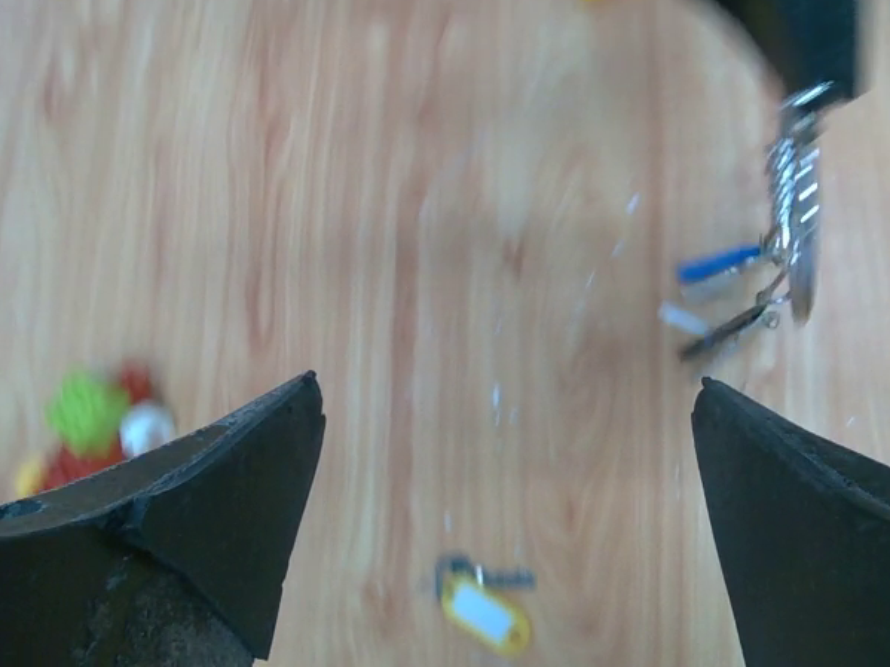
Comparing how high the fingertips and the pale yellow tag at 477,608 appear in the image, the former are higher.
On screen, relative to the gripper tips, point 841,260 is higher.
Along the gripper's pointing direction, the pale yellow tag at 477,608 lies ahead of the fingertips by 0.8 cm.
